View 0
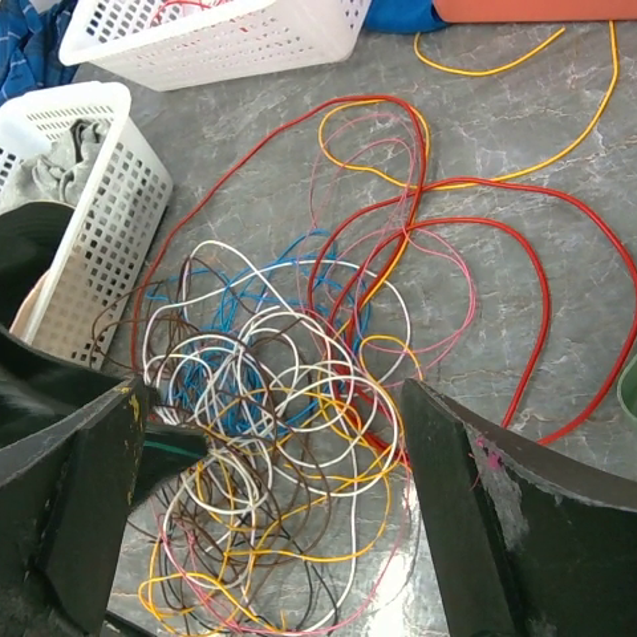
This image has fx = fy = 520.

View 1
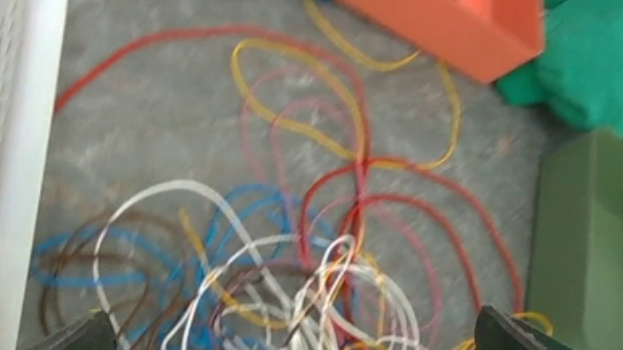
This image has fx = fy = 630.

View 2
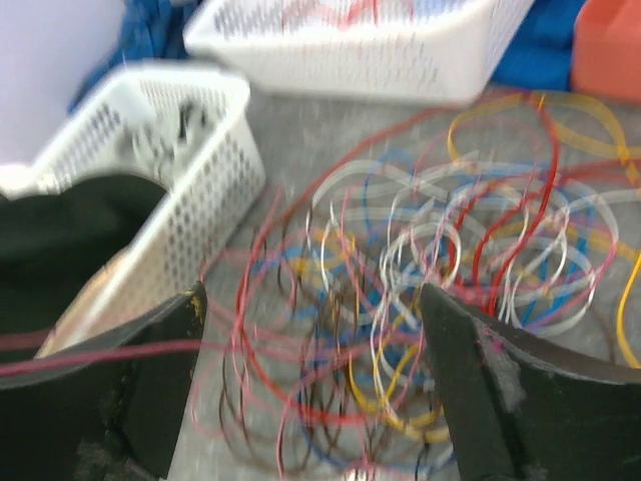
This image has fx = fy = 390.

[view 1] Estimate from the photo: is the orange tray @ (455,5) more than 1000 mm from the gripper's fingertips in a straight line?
No.
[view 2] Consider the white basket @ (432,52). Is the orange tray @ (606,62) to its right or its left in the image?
right
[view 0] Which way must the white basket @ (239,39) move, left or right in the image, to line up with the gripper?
right
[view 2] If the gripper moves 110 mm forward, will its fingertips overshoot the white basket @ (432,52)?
No.
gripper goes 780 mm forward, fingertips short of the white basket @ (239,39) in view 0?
No.
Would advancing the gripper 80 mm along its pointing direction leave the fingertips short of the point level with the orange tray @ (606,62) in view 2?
Yes.
